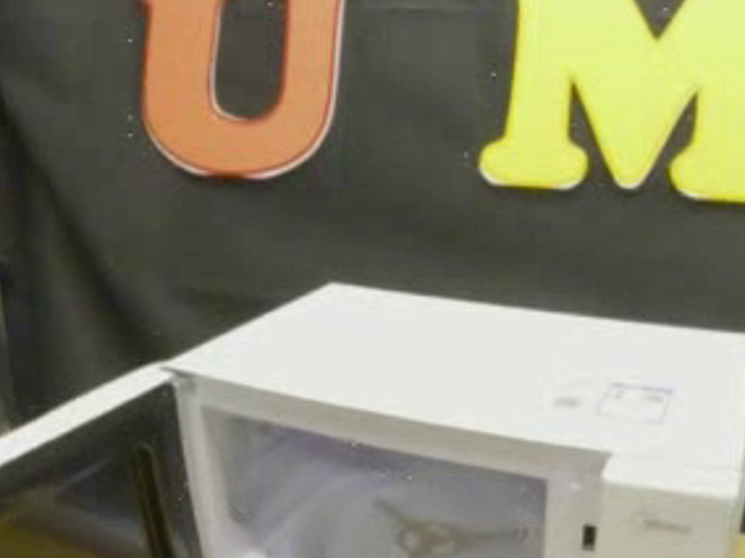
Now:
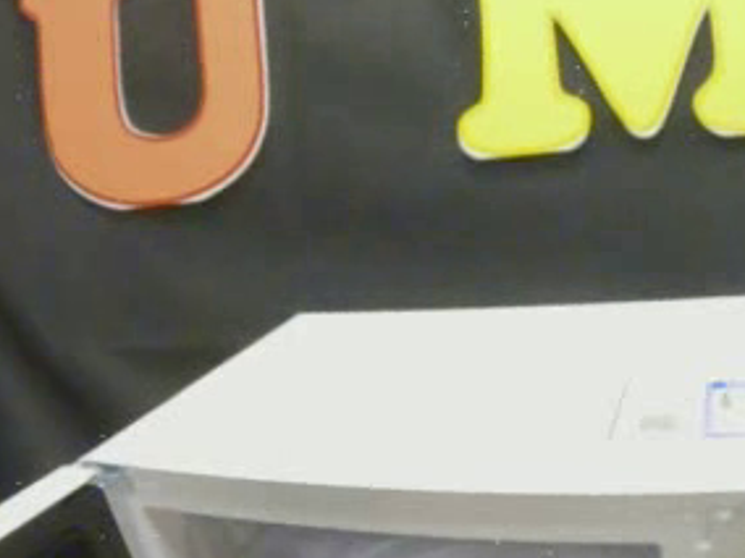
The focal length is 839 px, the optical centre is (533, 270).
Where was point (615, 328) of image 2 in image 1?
[561, 334]
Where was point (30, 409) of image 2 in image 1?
[83, 324]
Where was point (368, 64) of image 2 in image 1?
[418, 91]
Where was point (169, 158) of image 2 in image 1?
[244, 139]
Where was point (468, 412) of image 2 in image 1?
[435, 376]
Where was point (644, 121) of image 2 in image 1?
[628, 175]
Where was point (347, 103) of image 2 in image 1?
[396, 120]
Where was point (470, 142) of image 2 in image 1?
[489, 169]
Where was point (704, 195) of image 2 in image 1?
[666, 242]
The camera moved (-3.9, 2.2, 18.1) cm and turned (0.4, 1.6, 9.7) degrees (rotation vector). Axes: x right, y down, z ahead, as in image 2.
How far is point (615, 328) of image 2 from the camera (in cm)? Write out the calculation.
In image 1: (561, 334)
Lens distortion: too large to triangulate
Depth by eye ≈ 54.7 cm
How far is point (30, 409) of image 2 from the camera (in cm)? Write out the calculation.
In image 1: (83, 324)
Lens distortion: too large to triangulate
Depth by eye ≈ 88.9 cm
